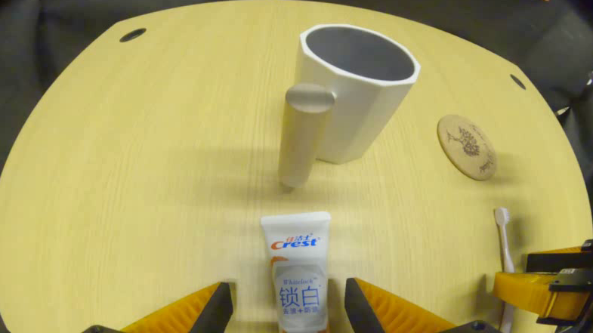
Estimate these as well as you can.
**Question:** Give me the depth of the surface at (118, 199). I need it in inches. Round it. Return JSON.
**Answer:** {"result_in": 7}

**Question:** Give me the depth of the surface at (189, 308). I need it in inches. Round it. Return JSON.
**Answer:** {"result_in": 4}

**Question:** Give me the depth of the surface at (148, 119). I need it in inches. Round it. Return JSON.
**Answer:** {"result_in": 8}

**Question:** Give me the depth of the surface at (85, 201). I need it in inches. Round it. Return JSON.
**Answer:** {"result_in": 6}

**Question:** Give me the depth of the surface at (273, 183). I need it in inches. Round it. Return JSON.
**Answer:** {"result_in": 7}

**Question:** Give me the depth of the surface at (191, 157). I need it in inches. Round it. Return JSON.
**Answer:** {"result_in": 8}

